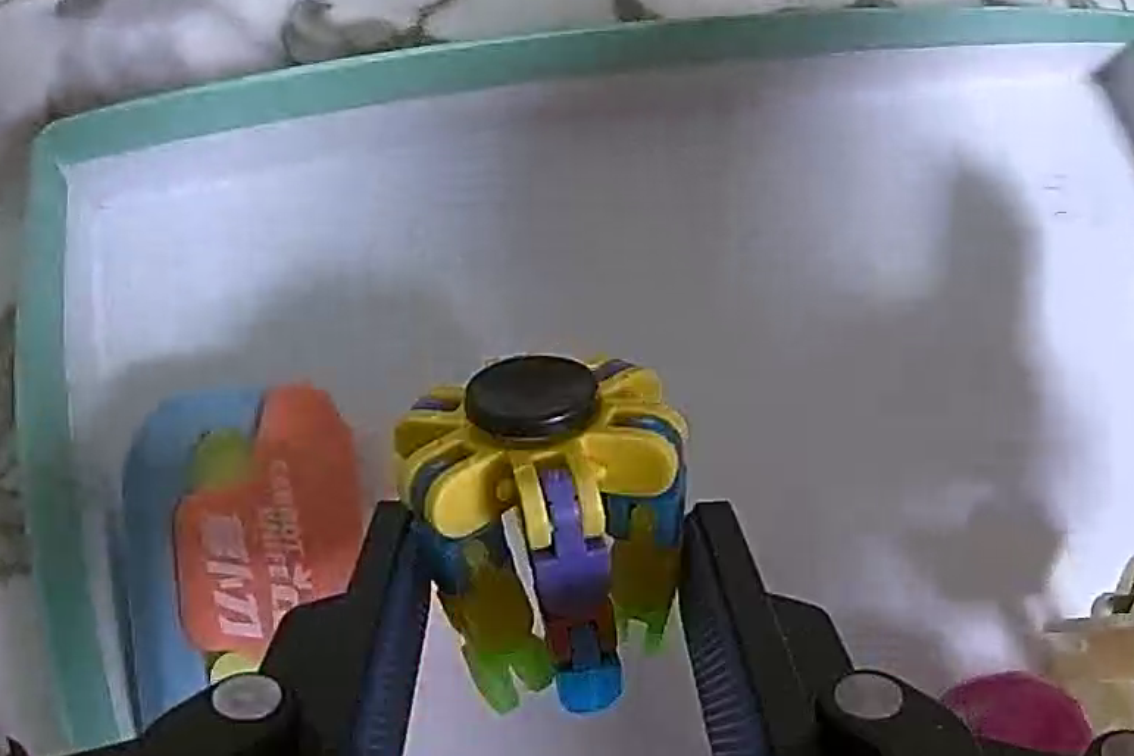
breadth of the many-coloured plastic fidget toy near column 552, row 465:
1.2 inches
